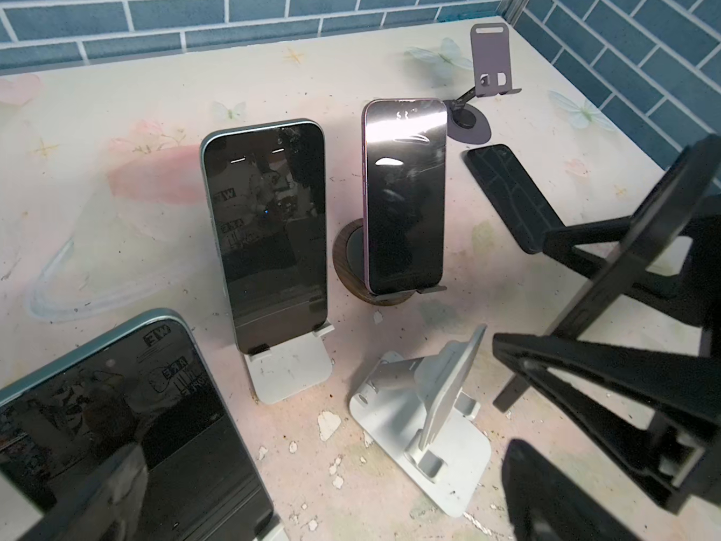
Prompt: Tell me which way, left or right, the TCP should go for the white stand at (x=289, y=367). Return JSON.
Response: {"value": "left"}

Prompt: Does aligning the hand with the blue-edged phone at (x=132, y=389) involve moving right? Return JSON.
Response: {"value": false}

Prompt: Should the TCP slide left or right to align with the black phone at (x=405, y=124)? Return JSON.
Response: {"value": "right"}

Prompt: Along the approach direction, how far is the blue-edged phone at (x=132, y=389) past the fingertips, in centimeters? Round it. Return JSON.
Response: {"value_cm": 4}

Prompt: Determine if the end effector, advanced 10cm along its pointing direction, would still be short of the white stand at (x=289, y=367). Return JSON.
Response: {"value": true}

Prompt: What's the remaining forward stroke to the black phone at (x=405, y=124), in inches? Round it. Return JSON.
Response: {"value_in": 9}

